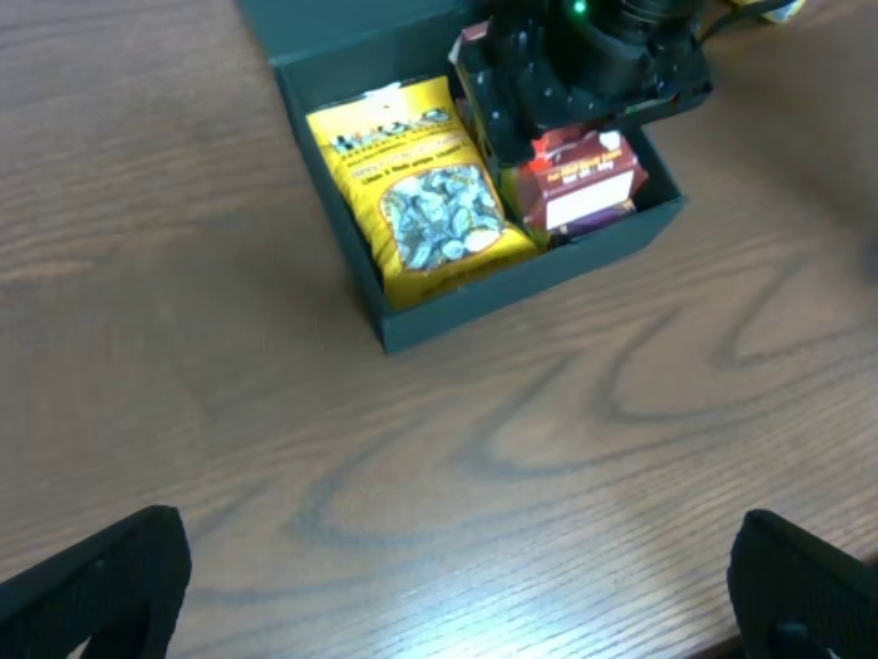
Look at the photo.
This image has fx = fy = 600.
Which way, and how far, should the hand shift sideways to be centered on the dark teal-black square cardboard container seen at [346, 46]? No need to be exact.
left 7cm
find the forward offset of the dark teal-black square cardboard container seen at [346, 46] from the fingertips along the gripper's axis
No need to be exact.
35cm
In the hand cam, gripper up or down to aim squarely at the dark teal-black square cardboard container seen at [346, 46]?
up
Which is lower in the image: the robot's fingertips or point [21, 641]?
point [21, 641]
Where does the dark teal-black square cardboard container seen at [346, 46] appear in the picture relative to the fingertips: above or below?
above
